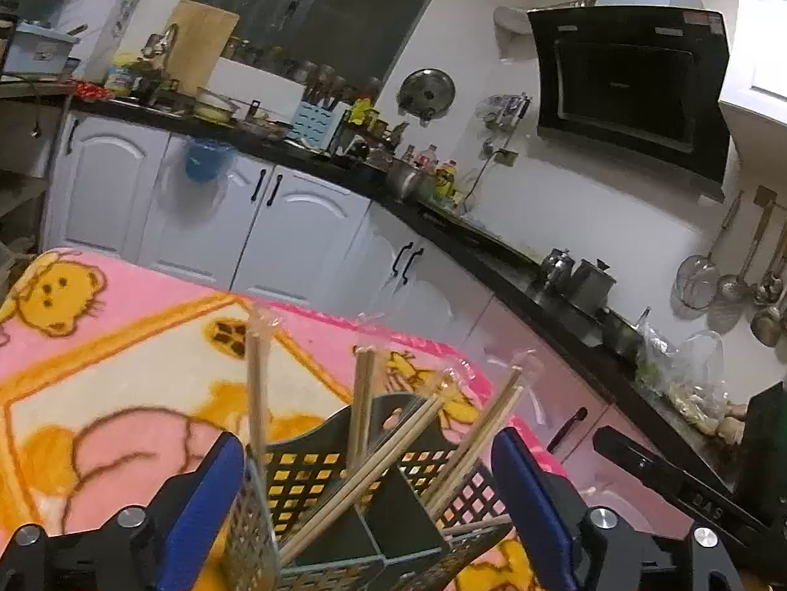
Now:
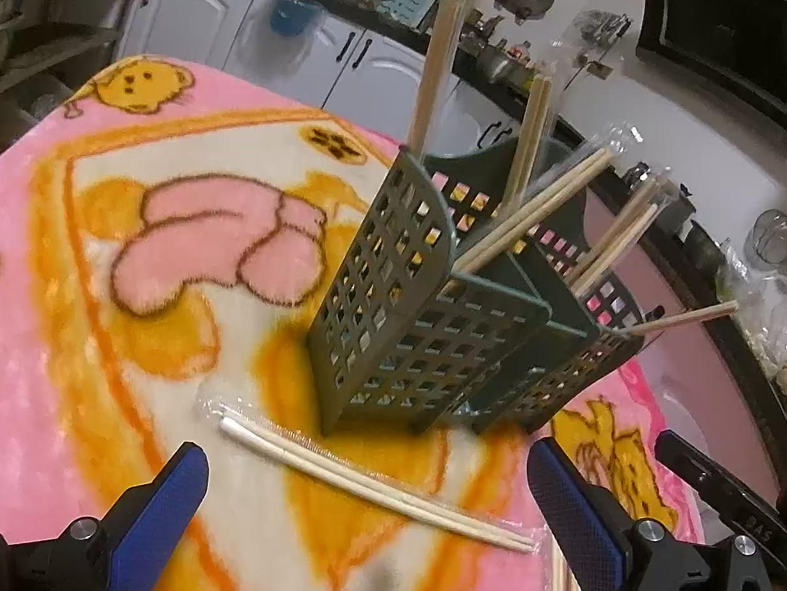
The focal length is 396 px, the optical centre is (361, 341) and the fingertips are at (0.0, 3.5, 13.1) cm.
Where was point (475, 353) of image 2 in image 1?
[338, 588]
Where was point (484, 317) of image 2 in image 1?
[330, 576]
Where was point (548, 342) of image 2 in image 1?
[404, 565]
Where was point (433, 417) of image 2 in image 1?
out of view
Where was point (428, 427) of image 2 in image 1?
out of view
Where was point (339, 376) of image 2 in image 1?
out of view
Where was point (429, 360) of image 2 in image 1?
out of view
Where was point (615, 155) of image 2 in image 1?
[450, 395]
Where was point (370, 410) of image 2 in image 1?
out of view
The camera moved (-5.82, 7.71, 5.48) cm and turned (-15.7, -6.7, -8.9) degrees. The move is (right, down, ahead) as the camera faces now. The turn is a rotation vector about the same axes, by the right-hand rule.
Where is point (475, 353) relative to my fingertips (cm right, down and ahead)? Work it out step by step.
Match in image 1: (338, 588)
Lens distortion: too large to triangulate
Depth ≈ 17.3 cm
Right of the camera = (x - centre x) * depth / focal length = (475 - 361) * 17.3 / 396 = 5.0 cm
Down from the camera = (y - centre y) * depth / focal length = (353 - 341) * 17.3 / 396 = 0.5 cm
Offset = (right, down, depth) - fingertips = (5.0, 0.5, 17.3) - (0.0, 3.5, 13.1) = (5.0, -3.0, 4.2) cm
Between the fingers? no
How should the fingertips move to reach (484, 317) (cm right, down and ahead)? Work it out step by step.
Match in image 1: (330, 576)
Lens distortion: too large to triangulate
Depth ≈ 15.3 cm
Right of the camera ≈ 4.9 cm
Down from the camera ≈ -1.0 cm
Offset = (right, down, depth) - fingertips = (4.9, -1.0, 15.3) - (0.0, 3.5, 13.1) = (4.9, -4.5, 2.2) cm
Between the fingers? no
